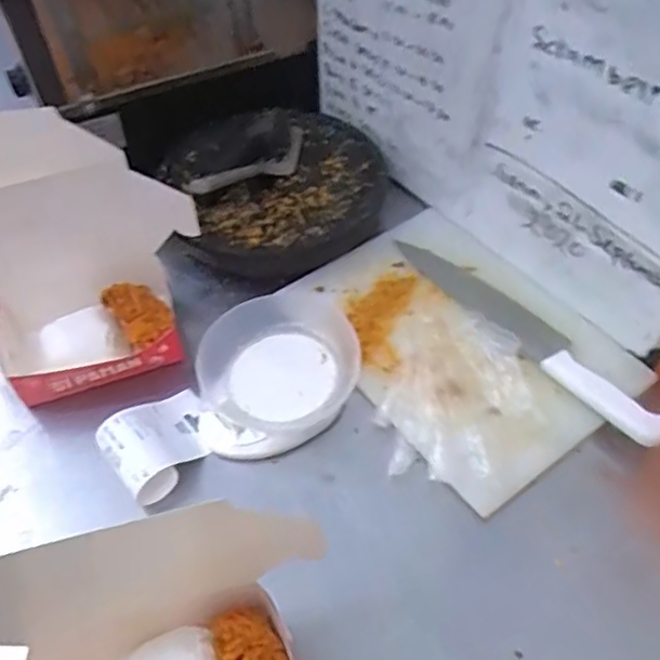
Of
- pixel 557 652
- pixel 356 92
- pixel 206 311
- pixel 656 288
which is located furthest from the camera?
pixel 356 92

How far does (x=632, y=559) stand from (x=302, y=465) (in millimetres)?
308

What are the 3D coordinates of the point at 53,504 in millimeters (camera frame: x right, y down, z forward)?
(-258, 163, 611)

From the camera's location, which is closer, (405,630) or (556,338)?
(405,630)

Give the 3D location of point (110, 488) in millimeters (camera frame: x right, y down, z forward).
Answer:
(-200, 145, 597)

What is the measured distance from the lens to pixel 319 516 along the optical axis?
0.61m

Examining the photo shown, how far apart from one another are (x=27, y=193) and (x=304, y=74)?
1.446ft

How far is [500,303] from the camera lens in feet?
2.39

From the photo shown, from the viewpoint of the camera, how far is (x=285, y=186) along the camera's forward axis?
32.77 inches

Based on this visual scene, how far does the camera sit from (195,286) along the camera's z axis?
2.540ft

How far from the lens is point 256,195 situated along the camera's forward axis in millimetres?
825

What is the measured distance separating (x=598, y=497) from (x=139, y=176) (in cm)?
55.5

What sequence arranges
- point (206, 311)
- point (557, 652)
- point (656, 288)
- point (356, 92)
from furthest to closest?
point (356, 92)
point (206, 311)
point (656, 288)
point (557, 652)

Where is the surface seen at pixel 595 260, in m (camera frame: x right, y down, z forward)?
(0.275, -0.072, 0.676)

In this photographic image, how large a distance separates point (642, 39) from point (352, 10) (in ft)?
1.22

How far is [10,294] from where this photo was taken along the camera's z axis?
0.77 metres

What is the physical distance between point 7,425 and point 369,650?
16.60 inches

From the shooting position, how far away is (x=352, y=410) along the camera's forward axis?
0.66 meters

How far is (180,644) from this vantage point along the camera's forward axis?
49.8 centimetres

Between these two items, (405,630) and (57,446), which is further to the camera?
(57,446)

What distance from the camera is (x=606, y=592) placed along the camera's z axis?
1.837ft

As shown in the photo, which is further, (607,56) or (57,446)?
(57,446)

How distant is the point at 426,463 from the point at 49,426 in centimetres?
38.3
